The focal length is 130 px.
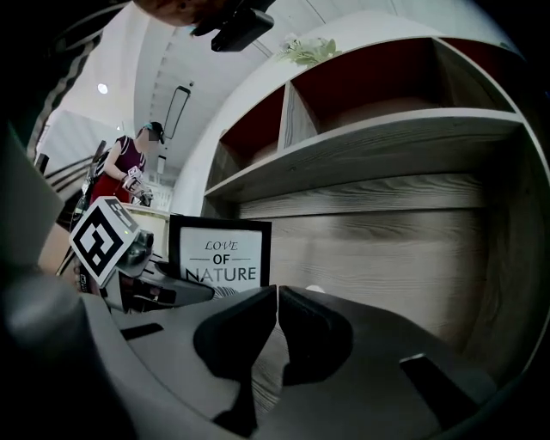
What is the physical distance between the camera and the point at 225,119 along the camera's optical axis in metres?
1.007

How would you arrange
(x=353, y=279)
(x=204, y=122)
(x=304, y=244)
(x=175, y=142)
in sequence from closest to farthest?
1. (x=353, y=279)
2. (x=304, y=244)
3. (x=204, y=122)
4. (x=175, y=142)

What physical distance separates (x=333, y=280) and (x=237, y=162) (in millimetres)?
484

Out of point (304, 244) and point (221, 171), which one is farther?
point (221, 171)

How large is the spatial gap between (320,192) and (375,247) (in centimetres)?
14.1

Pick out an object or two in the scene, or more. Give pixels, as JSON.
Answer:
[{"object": "person", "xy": [129, 162]}, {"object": "small plant", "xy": [306, 49]}]

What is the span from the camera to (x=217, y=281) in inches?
6.51

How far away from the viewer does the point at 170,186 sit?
3749 millimetres

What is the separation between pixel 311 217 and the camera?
26.6cm

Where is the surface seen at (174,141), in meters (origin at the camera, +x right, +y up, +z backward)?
(-2.274, 1.760, -2.165)

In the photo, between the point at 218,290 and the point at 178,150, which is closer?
the point at 218,290

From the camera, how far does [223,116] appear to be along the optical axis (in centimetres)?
111.5

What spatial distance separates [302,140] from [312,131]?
2.81 inches

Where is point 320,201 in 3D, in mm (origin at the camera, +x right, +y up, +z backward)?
(84, 38, -247)

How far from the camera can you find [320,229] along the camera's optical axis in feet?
0.821

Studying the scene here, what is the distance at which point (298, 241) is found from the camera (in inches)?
10.98

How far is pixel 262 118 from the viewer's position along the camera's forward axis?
1.019ft

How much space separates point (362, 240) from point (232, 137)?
477 millimetres
